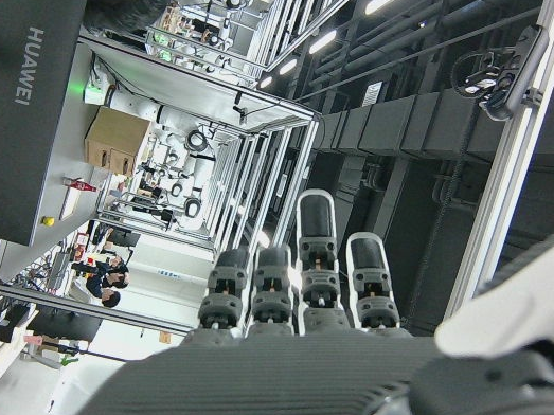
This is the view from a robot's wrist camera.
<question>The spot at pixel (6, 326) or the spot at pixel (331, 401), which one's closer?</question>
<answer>the spot at pixel (331, 401)</answer>
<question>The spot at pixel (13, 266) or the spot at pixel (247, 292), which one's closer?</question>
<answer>the spot at pixel (247, 292)</answer>
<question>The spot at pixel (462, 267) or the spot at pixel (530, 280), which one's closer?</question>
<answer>the spot at pixel (530, 280)</answer>
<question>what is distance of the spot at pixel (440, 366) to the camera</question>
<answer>around 10.2 centimeters</answer>
